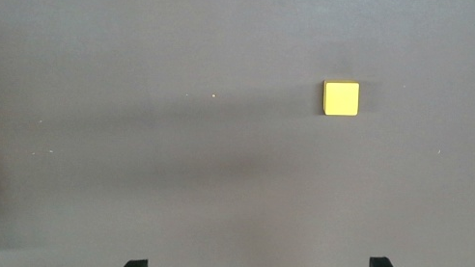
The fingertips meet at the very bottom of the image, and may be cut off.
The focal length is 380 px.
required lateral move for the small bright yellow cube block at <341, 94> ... Right.
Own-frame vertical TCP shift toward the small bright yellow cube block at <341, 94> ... Up.
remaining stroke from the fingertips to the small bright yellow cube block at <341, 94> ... 16.2 inches.
